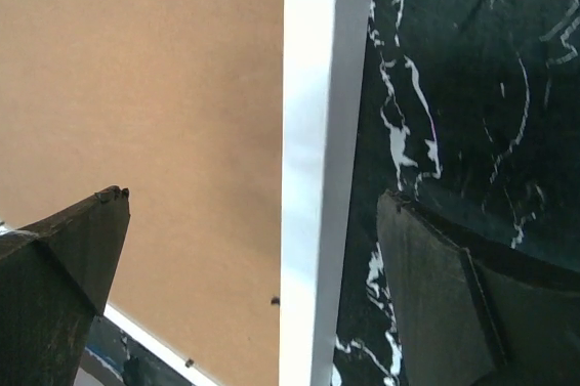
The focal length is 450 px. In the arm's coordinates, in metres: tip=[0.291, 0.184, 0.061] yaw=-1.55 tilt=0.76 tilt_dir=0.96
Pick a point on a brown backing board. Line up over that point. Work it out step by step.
Brown backing board: pixel (85, 7)
Spot straight below the gripper: (290, 169)
Gap right in the image ≈ -0.118 m
Gap up in the image ≈ 0.048 m
Image right, in the arm's axes = (cos(yaw), sin(yaw)) = (cos(-1.55), sin(-1.55)) = (0.021, -1.000)
Image up, in the arm's axes = (-sin(yaw), cos(yaw)) = (1.000, 0.021)
Move = gap right × image right + gap up × image up = -0.118 × (0.021, -1.000) + 0.048 × (1.000, 0.021) = (0.046, 0.119) m
New position = tip + move = (0.291, 0.184) + (0.046, 0.119) = (0.337, 0.303) m
Distance to move = √(0.046² + 0.119²) = 0.128 m
Lined up before moving (within 0.02 m)? 0.128 ≥ 0.02, so no
